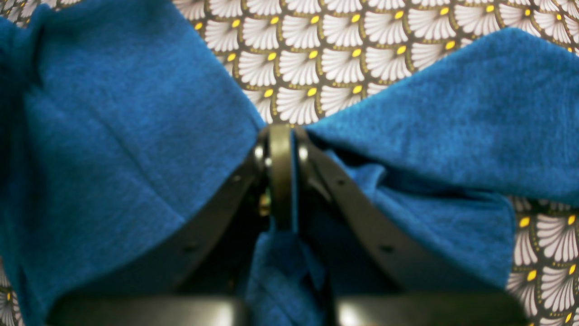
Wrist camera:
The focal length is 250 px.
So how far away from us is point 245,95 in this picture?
About 16.2 centimeters.

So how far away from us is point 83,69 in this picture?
About 17.3 centimeters.

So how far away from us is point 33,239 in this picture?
About 13.5 centimeters.

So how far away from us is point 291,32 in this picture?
About 17.2 centimeters.

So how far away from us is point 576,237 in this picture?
About 12.5 centimeters.

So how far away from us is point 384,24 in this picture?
About 16.7 centimeters.

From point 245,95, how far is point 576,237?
About 19.8 centimeters.

